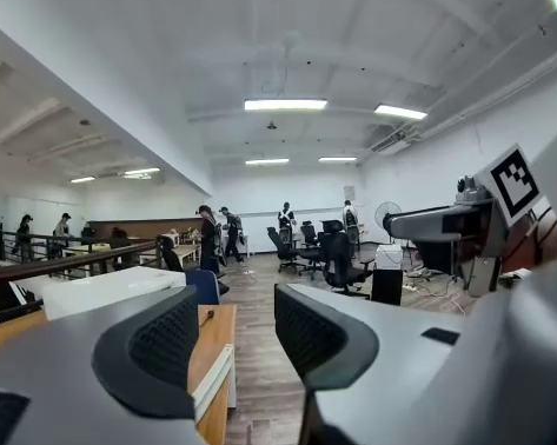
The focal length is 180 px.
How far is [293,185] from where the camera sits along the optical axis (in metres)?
5.793

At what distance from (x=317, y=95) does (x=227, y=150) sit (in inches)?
107.27

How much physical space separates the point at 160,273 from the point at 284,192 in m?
5.355

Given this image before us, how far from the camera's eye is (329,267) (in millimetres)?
2380

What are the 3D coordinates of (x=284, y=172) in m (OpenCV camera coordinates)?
(0.222, -1.623, 5.727)

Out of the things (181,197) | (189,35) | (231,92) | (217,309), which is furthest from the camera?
(181,197)

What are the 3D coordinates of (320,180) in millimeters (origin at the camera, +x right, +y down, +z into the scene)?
(1440, -1365, 5922)

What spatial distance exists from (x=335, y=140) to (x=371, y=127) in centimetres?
107.2

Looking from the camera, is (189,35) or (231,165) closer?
(189,35)

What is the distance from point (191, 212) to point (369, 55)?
564.7cm

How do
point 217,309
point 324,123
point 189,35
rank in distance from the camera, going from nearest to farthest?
point 217,309 < point 189,35 < point 324,123

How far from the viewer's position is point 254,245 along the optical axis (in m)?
5.697

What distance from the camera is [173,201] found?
4.804m

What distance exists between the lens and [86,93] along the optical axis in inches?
22.88

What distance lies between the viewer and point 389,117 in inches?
147.20

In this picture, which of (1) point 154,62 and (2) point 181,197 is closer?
(1) point 154,62

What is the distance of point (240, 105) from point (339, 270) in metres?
3.275

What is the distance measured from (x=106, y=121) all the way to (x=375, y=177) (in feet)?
22.220

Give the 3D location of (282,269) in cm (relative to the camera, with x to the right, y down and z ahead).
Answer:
(10.3, 115.2, 445.6)

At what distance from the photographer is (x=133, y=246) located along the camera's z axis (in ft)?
4.748

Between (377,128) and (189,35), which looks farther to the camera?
(377,128)

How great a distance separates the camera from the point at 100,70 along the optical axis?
0.631m

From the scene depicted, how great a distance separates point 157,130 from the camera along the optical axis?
1726 millimetres
